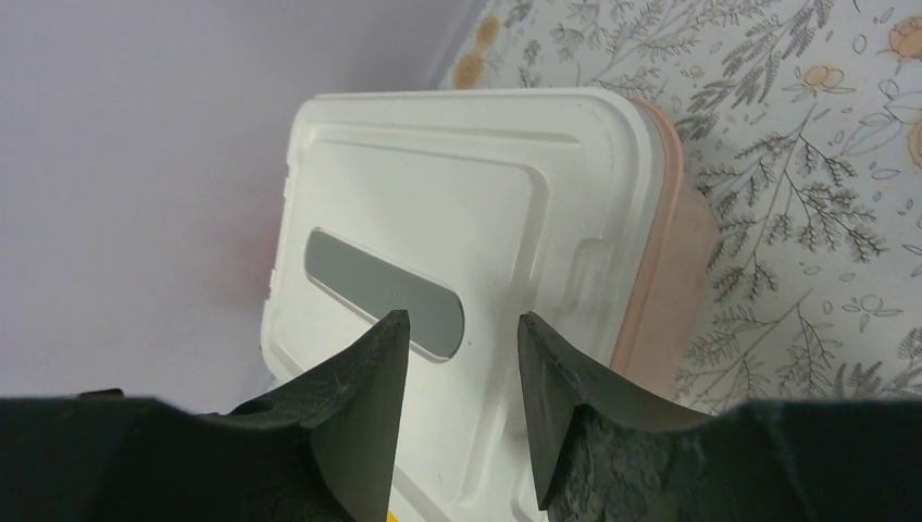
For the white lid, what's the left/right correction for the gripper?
1.1 centimeters to the right to line up with the white lid.
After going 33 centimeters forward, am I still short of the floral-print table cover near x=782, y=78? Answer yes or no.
no
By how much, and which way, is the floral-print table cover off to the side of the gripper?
Should be 18.3 centimeters to the right.
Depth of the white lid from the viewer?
It's roughly 20.3 centimeters from the lens.
